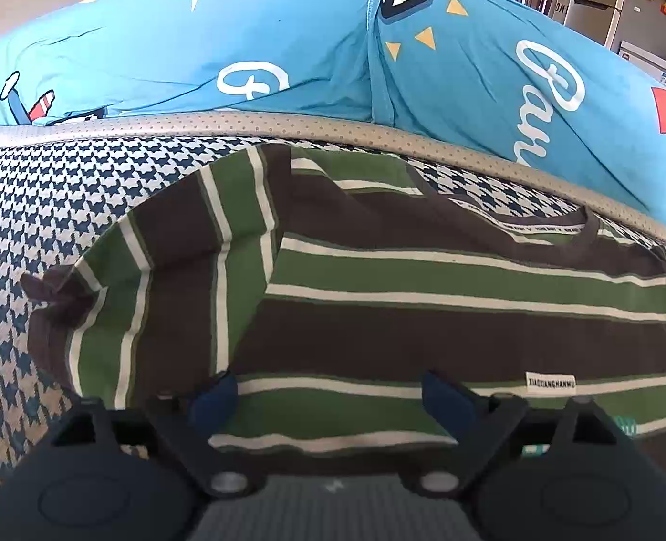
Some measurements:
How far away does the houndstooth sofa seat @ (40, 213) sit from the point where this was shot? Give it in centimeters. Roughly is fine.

The depth is 23 cm.

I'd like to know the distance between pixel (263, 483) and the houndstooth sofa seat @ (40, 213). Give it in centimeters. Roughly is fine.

Around 31 cm.

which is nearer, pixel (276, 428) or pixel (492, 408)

I'd say pixel (492, 408).

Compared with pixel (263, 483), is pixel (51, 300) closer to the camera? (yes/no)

no

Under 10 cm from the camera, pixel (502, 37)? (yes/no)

no

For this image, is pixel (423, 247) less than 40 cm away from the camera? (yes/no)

yes

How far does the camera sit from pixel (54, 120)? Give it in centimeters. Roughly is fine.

Close to 33 cm.

